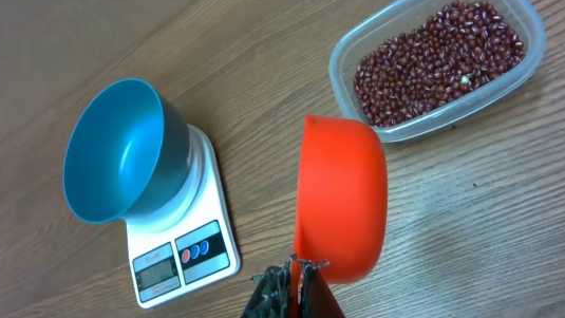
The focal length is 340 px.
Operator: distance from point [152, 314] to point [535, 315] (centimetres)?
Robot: That's roughly 40.3 cm.
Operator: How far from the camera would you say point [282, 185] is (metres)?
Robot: Its depth is about 0.387 m.
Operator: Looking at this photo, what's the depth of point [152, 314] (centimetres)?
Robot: Close to 43.0 cm.
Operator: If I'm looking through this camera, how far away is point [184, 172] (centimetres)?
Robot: 39.3 cm or so.
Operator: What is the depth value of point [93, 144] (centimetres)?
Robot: Its depth is about 44.5 cm.
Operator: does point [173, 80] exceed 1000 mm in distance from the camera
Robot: no
